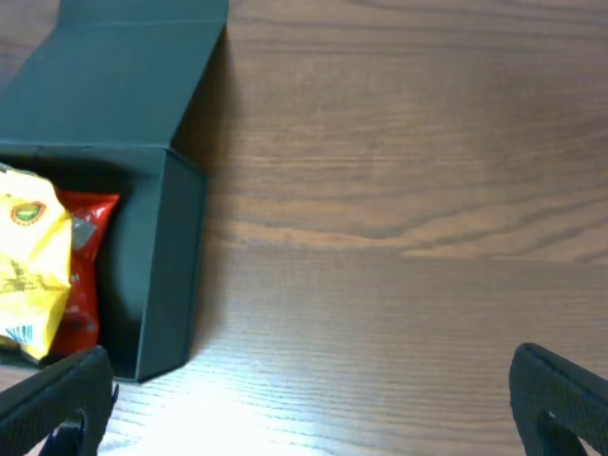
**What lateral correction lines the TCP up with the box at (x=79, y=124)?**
Left: 193 millimetres.

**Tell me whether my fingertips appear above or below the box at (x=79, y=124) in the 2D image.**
Below.

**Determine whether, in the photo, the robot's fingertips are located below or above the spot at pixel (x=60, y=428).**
Above.

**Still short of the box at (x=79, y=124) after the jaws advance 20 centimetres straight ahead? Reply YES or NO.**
YES.

